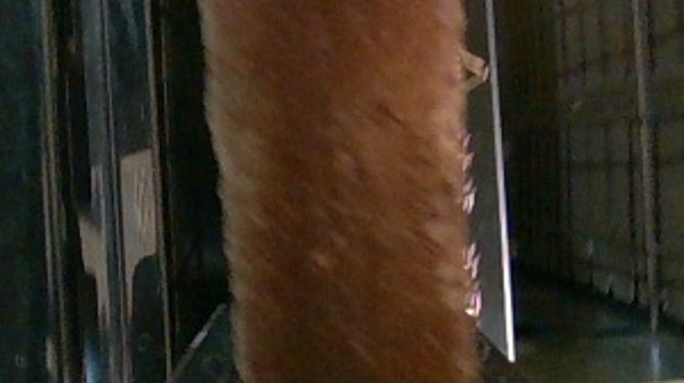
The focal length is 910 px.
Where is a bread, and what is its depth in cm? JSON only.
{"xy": [324, 85], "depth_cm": 6.9}
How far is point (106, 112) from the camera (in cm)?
13.3
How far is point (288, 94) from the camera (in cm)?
7.0
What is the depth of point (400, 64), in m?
0.070
